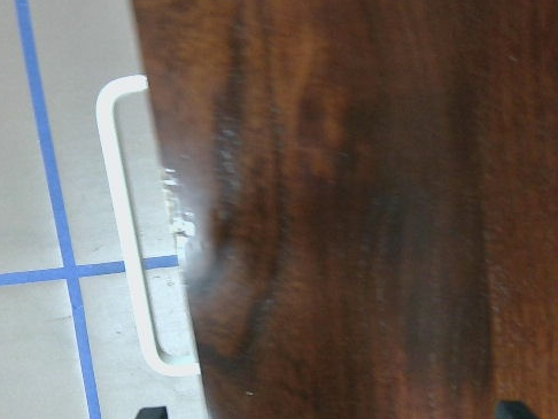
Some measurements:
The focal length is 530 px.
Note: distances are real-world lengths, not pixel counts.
The distance separating point (456, 211) and point (322, 113) is roughly 0.080 m.
The camera is separated from point (108, 338) by 0.467 m.
The camera depth at point (310, 187) is 0.247 m.
Seen from the camera, point (322, 113) lies at a depth of 0.242 m.
The distance of point (326, 142) from point (302, 238) is about 0.046 m.
